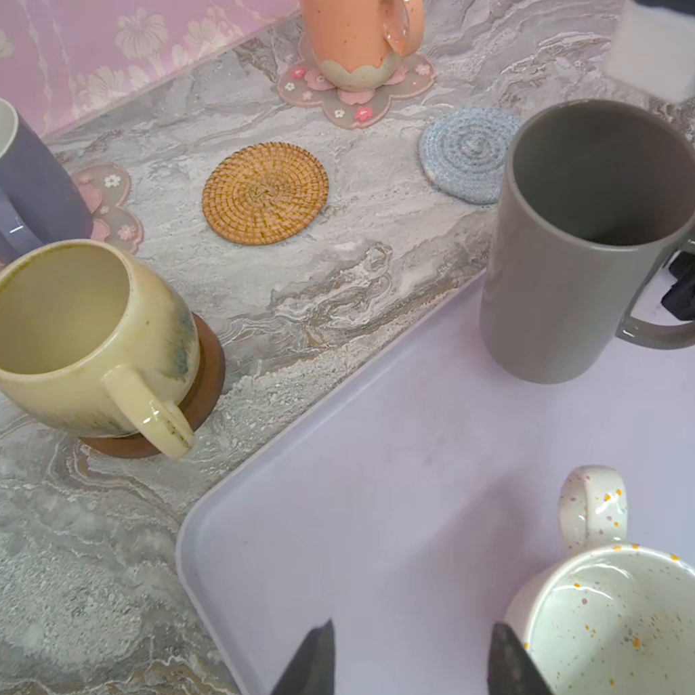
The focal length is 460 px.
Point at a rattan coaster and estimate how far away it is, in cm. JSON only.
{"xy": [269, 187], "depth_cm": 39.4}
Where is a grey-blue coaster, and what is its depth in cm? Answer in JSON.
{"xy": [467, 139], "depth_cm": 40.6}
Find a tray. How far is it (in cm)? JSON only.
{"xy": [382, 523], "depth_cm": 28.2}
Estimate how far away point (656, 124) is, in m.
0.193
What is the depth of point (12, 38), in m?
0.403
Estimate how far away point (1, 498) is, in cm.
30.0
